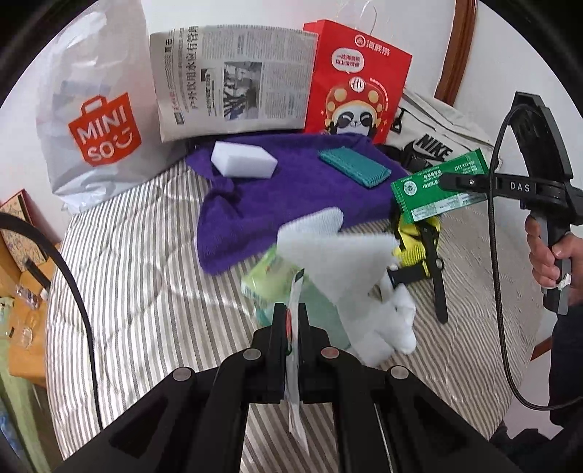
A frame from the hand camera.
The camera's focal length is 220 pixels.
Question: For this photo, is the newspaper located at [233, 80] or the striped bed located at [138, 277] closer to the camera? Reply in plain English.
Answer: Of the newspaper located at [233, 80] and the striped bed located at [138, 277], the lower depth value goes to the striped bed.

Question: Find the depth of the yellow pouch located at [409, 244]. Reply in plain English.
Answer: The z-distance from the camera to the yellow pouch located at [409, 244] is 0.249 m.

Question: Find the depth of the light green packet located at [269, 277]. Reply in plain English.
Answer: The distance between the lens and the light green packet located at [269, 277] is 0.192 m.

Question: Is the white wipe located at [338, 255] or is the spot at [419, 97] the farther one from the camera? Reply in plain English.
Answer: Of the white wipe located at [338, 255] and the spot at [419, 97], the camera is farther from the spot at [419, 97].

Question: Which sits closer to the camera, the spot at [320, 353] or the spot at [460, 329], in this frame? Reply in plain English.
Answer: Comparing the spot at [320, 353] and the spot at [460, 329], the smaller distance from the camera belongs to the spot at [320, 353].

Question: Quick check: how far is the white wipe located at [338, 255] from the yellow pouch located at [409, 244]? Reply in plain English.
Answer: As the crow flies, the white wipe located at [338, 255] to the yellow pouch located at [409, 244] is 0.142 m.

